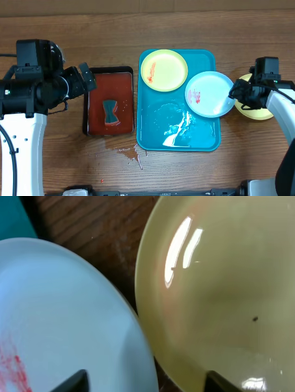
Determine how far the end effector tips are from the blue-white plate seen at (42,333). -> 109 millimetres.
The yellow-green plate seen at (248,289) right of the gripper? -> Yes.
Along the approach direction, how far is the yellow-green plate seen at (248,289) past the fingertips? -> 54 millimetres.
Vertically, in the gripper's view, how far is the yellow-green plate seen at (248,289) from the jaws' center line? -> Up: 27 millimetres.
